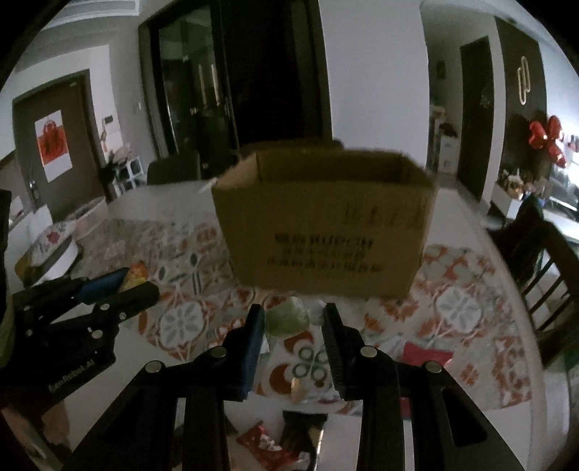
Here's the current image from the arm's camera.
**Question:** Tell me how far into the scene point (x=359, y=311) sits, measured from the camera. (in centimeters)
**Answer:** 25.3 cm

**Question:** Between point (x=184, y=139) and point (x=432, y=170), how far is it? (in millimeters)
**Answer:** 3213 mm

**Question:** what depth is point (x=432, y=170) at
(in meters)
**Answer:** 2.692 m

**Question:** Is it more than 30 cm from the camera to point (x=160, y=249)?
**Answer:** Yes

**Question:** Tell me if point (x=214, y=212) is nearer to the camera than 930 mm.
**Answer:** Yes

